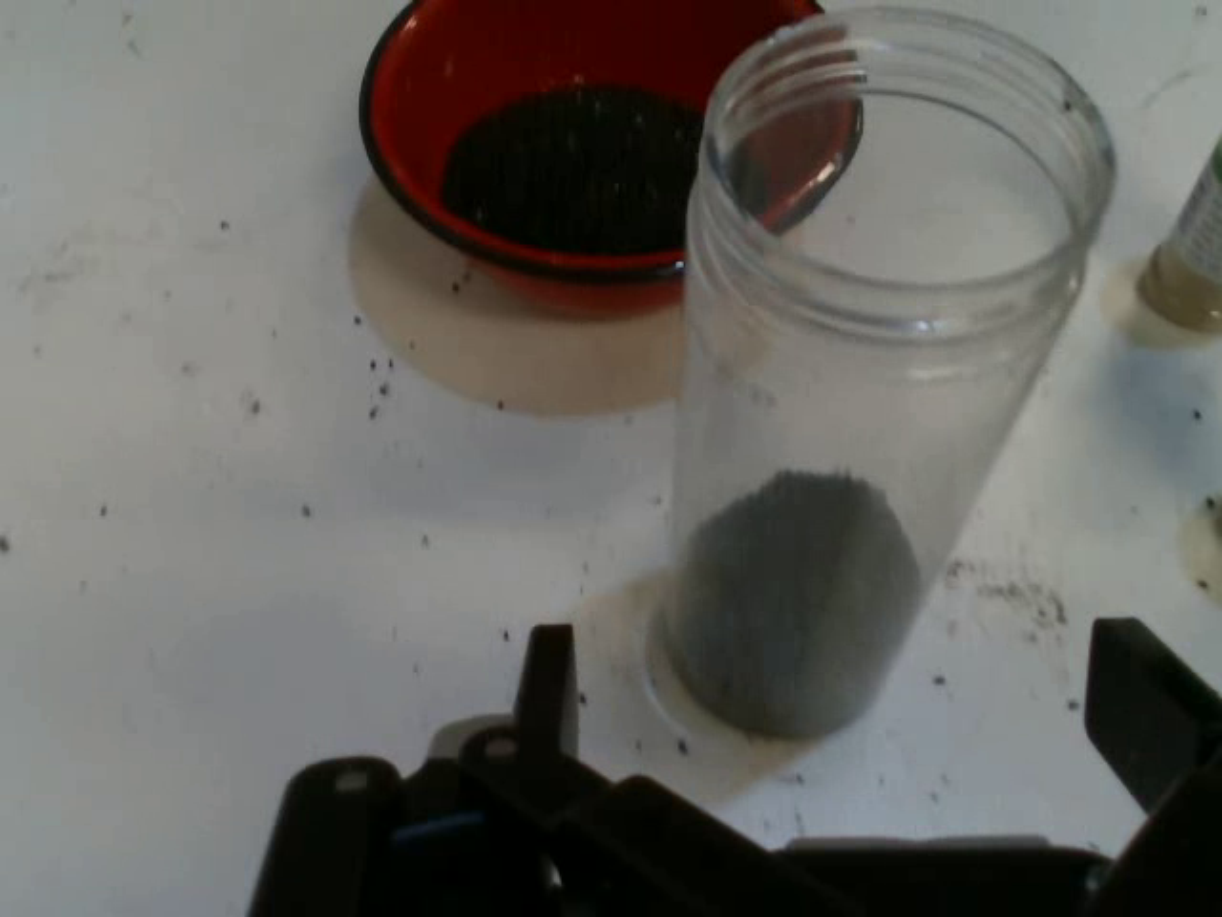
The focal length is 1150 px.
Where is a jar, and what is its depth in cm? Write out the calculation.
Position in the image: (902, 191)
Edges: (686, 318), (1011, 424)
Apparent span = √((1011 - 686)² + (424 - 318)²) = 342 px
Actual span ≈ 6.0 cm
Depth = focal length × actual span / apparent span = 1150 × 6.0 / 342 = 20.2 cm
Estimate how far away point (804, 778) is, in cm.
30.7
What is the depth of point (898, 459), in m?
0.202
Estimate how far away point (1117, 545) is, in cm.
34.1
